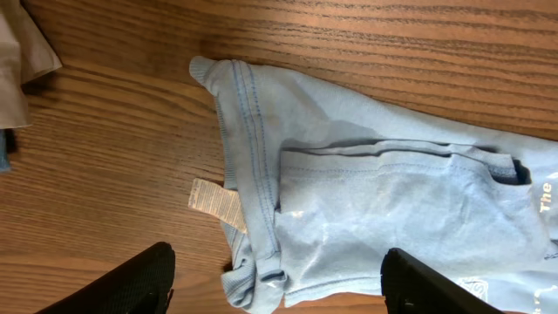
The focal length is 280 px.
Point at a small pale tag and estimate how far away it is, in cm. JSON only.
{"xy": [215, 201], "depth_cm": 20.6}
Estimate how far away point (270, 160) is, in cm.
19.3
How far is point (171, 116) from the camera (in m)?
0.175
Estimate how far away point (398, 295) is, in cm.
8.3
